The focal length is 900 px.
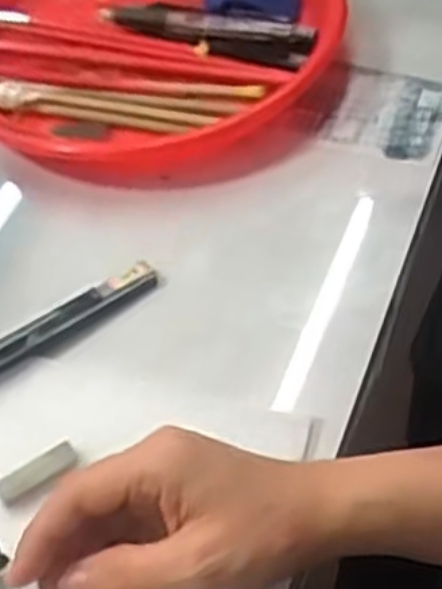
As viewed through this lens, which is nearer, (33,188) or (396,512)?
(396,512)

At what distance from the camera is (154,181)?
0.54 meters

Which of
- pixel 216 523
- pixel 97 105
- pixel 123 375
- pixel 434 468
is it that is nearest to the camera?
pixel 216 523

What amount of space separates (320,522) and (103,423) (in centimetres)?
12.9

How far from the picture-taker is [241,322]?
471mm

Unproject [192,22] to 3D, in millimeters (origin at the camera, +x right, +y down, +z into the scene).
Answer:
(-18, -176, 591)

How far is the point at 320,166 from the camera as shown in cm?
53.3

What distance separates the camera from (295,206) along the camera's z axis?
0.52 metres

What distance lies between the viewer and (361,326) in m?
0.46

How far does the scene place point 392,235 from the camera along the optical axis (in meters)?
0.49

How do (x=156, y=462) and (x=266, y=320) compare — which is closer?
(x=156, y=462)

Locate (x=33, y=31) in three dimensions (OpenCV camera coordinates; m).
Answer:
(-0.123, -0.173, 0.614)

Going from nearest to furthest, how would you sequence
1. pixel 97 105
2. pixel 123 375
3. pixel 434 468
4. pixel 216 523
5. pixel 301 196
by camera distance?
pixel 216 523, pixel 434 468, pixel 123 375, pixel 301 196, pixel 97 105

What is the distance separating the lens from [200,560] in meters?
0.33

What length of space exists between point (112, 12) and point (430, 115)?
21.9cm

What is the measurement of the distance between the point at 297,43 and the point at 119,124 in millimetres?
127

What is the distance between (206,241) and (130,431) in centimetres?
12.6

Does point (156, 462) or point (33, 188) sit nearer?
point (156, 462)

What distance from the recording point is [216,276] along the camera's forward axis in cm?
49.3

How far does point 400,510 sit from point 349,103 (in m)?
0.29

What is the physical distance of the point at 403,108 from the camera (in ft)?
1.82

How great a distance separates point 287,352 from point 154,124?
18.8 cm

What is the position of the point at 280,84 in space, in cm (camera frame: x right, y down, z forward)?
(3.7, -12.9, 55.6)
